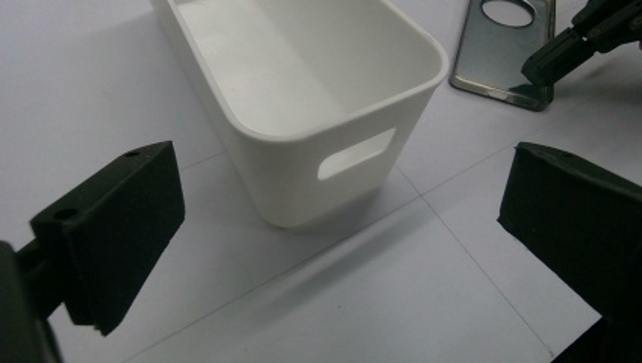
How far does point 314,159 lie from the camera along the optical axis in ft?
0.430

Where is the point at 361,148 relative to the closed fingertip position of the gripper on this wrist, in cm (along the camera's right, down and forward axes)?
(2.3, -1.8, 11.7)

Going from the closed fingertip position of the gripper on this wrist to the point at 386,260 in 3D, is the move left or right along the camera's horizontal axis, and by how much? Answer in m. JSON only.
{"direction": "right", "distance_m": 0.033}

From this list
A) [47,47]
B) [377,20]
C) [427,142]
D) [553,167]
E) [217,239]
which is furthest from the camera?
[47,47]

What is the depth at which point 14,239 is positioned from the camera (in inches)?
7.33

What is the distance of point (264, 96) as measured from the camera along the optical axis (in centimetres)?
25.0

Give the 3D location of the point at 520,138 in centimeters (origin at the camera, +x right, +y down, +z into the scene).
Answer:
(14.7, -3.2, 24.2)

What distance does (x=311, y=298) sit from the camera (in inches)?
6.97

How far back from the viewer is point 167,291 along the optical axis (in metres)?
0.176

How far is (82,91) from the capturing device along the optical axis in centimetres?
24.7

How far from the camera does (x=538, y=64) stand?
9.90 inches

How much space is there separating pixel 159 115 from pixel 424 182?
19.3 centimetres

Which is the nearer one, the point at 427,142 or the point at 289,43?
the point at 427,142

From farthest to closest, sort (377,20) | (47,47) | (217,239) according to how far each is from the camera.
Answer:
(47,47)
(217,239)
(377,20)

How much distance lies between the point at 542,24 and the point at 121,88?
0.381 m

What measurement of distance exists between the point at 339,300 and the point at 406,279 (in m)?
0.040

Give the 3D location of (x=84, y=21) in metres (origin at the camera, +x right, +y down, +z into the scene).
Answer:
(-0.211, -0.142, 0.290)

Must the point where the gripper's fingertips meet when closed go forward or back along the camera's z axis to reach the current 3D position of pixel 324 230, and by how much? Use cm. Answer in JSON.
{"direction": "forward", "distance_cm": 9.0}

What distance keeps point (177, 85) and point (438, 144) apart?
0.663 feet

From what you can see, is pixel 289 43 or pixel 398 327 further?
pixel 289 43

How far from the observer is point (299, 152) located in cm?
12.1

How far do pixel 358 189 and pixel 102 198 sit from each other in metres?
0.146

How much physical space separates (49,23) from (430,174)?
0.346 m

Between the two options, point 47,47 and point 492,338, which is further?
point 47,47

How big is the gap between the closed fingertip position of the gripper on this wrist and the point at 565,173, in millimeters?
61

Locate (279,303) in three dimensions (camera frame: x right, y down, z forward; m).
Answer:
(-0.022, 0.065, 0.175)

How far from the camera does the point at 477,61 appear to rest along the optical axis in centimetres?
28.4
